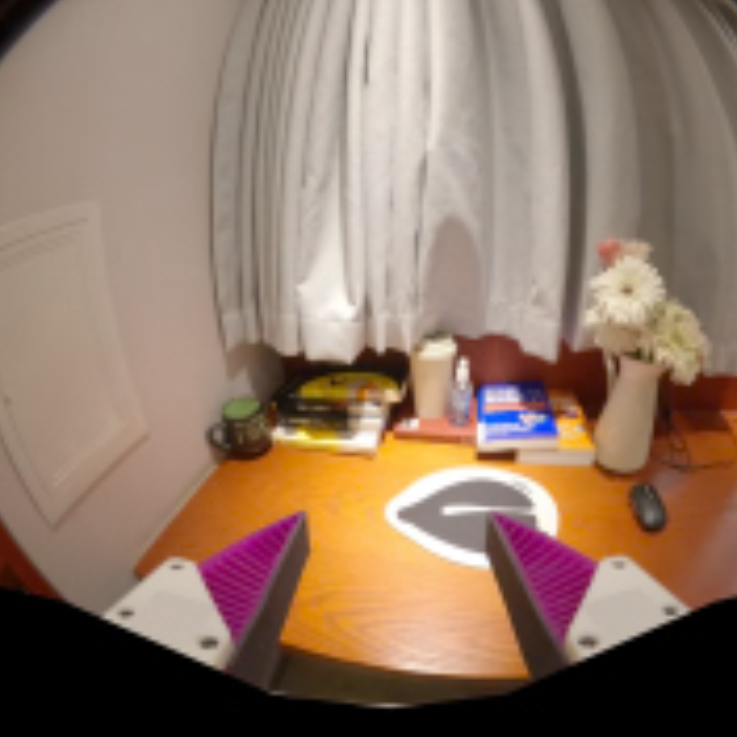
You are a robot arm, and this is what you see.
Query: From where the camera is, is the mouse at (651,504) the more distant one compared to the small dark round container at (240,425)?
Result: nope
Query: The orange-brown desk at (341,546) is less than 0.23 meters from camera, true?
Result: nope
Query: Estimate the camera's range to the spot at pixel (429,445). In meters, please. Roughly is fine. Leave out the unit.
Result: 0.68
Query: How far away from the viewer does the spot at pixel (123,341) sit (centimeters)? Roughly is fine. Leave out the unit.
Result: 44
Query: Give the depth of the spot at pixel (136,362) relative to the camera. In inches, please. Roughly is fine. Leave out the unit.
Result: 18
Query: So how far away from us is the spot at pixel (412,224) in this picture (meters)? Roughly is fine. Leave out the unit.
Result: 0.54
